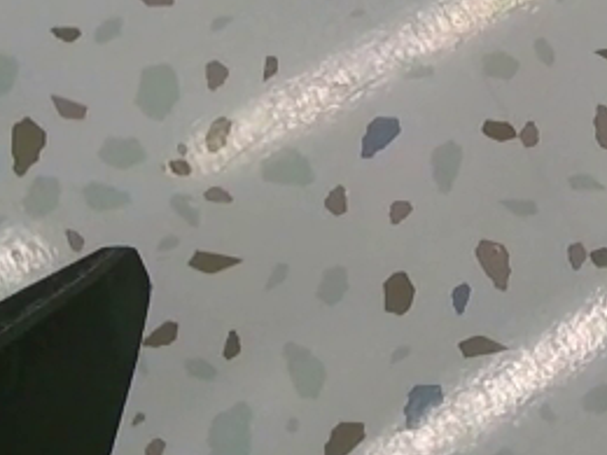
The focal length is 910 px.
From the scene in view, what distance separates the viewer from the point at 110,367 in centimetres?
14.2

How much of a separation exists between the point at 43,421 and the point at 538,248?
0.864 feet

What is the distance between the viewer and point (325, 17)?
0.35m

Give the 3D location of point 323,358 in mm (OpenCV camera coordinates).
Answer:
(8, 48, 348)

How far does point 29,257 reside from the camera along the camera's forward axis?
1.137ft

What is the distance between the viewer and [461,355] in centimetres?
35.0

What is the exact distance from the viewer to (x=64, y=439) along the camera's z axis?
127mm

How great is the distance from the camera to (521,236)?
13.90 inches

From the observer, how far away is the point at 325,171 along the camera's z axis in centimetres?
35.2

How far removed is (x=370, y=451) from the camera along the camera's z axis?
13.69 inches

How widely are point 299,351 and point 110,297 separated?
8.36 inches

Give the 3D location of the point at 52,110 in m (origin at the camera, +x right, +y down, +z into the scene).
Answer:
(-0.091, -0.044, 0.349)

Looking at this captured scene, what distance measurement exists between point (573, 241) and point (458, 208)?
48 millimetres

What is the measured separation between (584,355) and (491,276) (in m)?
0.05

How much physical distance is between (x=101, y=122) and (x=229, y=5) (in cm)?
6.5

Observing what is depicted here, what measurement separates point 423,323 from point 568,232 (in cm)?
6.8

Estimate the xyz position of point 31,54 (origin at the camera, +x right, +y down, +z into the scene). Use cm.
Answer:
(-9.9, -6.4, 35.0)

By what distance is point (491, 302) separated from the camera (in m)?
0.35
